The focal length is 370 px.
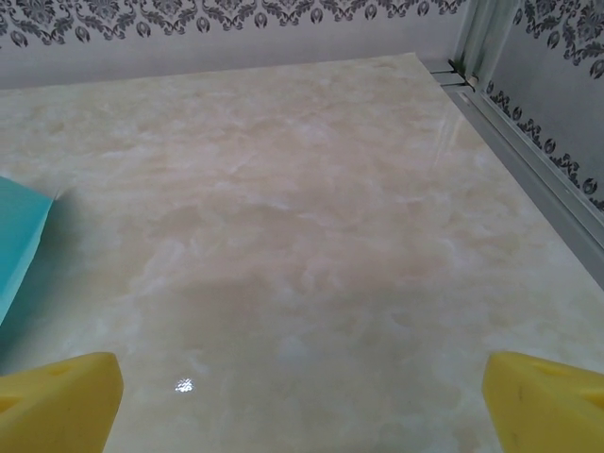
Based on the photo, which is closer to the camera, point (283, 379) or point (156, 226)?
point (283, 379)

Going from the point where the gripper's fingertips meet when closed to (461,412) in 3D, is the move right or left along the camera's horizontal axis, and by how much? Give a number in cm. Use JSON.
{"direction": "right", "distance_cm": 7.8}

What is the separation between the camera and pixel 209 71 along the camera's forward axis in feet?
1.282

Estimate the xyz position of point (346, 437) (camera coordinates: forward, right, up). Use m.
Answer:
(0.173, 0.021, -0.097)

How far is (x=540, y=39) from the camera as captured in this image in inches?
14.19

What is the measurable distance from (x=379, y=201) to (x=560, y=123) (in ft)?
0.717

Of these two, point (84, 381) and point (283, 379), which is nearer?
point (84, 381)

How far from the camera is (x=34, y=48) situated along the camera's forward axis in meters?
0.360

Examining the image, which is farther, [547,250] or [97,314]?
[547,250]

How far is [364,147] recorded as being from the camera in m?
0.314

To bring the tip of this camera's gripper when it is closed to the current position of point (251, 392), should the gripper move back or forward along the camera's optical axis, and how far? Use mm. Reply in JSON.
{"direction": "forward", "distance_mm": 92}

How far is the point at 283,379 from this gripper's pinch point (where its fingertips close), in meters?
0.105

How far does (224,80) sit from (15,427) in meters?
0.372

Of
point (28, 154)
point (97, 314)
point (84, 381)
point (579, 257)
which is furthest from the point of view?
point (28, 154)

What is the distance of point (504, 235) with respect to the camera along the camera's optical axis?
25.5 cm

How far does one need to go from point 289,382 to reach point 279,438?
0.026 metres

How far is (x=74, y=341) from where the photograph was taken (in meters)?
0.200

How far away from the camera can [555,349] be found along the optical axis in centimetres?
20.2

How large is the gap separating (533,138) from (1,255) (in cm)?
46.0

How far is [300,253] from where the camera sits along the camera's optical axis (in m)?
0.242

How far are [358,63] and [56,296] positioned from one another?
0.358 metres

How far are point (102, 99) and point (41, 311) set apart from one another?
0.230m

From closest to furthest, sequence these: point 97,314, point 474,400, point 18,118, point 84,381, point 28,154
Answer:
1. point 84,381
2. point 474,400
3. point 97,314
4. point 28,154
5. point 18,118

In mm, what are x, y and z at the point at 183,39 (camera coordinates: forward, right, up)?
(367, -119, 191)

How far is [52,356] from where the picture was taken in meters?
0.194

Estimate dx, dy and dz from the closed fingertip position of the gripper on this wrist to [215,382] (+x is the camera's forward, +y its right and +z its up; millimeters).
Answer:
(94, -45, -42)

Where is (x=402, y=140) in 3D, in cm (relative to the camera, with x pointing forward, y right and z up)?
(32.2, 8.7, 7.9)
